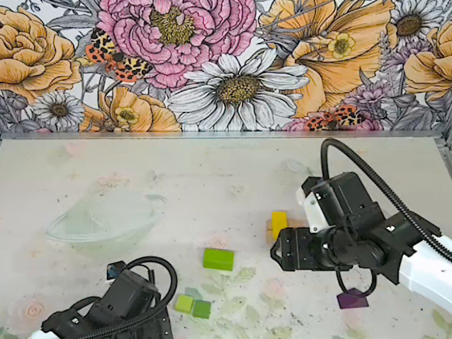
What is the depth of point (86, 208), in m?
1.096
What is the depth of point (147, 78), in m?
1.145
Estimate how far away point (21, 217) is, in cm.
108.0
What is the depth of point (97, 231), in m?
1.062
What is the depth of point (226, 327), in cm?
91.4
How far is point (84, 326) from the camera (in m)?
0.615
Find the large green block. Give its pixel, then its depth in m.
(216, 259), 1.017 m
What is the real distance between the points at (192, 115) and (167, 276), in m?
0.439
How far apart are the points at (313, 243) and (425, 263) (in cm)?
20.9
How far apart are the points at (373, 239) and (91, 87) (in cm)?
80.5
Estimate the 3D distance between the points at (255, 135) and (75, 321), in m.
0.791
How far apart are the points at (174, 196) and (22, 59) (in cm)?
46.6
